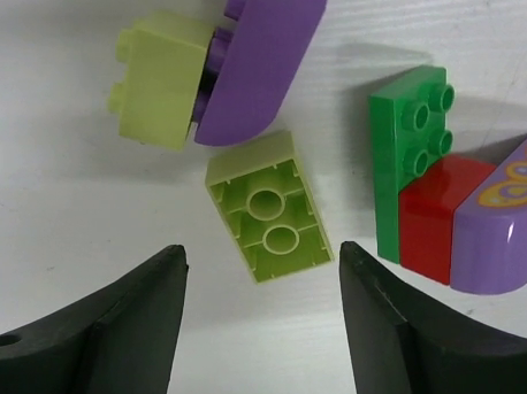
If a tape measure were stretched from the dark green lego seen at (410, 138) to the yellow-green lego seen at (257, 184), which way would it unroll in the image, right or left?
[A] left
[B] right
A
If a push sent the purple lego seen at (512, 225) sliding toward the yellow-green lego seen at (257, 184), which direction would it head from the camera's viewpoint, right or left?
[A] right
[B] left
B
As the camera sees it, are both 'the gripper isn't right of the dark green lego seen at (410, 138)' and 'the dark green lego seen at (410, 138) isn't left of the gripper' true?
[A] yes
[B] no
A
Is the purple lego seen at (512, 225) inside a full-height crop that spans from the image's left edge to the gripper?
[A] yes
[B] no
B
